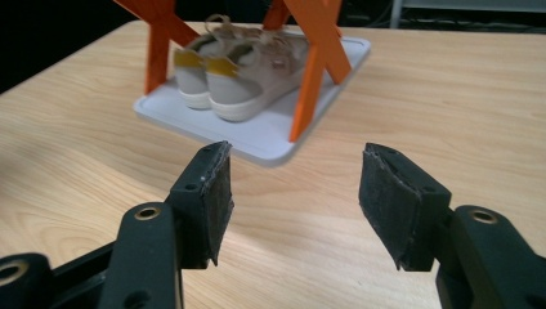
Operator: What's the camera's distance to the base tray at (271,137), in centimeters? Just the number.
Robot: 28.6
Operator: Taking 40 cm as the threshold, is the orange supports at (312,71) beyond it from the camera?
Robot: No
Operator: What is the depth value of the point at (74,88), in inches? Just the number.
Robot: 18.2
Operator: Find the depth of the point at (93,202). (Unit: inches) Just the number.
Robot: 10.9
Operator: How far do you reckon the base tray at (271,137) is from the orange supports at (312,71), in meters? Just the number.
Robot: 0.076
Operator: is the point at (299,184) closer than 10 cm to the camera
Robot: No
